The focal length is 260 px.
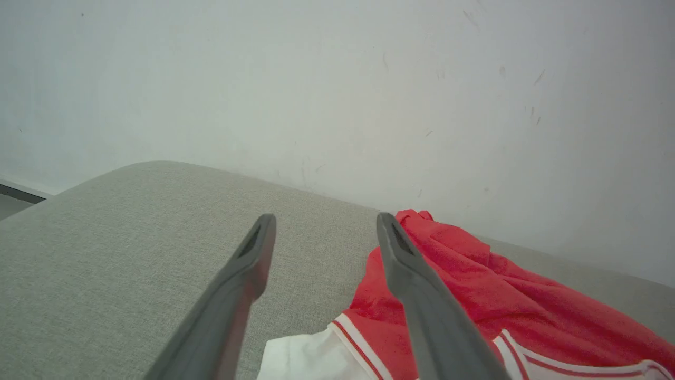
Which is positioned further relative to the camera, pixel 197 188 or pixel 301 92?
pixel 301 92

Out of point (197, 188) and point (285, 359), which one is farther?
point (197, 188)

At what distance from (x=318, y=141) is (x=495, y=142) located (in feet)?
1.141

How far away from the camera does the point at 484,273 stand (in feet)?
0.846

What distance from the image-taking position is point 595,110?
43.5cm

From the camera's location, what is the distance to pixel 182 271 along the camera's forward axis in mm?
239

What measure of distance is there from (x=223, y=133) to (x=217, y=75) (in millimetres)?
125

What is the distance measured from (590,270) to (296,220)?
0.476 metres

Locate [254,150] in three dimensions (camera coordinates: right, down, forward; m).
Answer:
(-0.182, -0.079, 0.591)

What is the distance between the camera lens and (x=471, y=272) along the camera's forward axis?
0.263 meters

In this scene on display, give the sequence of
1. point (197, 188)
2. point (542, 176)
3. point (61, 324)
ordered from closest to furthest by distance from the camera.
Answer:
point (61, 324) → point (197, 188) → point (542, 176)

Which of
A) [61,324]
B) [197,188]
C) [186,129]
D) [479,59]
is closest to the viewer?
[61,324]

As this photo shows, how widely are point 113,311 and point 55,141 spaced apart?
810mm

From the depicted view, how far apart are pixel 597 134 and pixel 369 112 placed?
16.46 inches

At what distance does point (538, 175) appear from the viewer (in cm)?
50.2

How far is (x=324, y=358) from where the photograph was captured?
188 mm

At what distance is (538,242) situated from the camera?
0.564 meters

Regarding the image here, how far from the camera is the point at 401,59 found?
45.9 cm

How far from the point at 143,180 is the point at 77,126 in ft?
1.607

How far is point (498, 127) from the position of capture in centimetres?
47.8

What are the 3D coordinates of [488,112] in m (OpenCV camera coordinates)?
(0.281, -0.134, 0.470)

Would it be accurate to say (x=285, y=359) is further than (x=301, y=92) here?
No

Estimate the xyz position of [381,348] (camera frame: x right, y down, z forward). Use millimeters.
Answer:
(35, 125, 197)
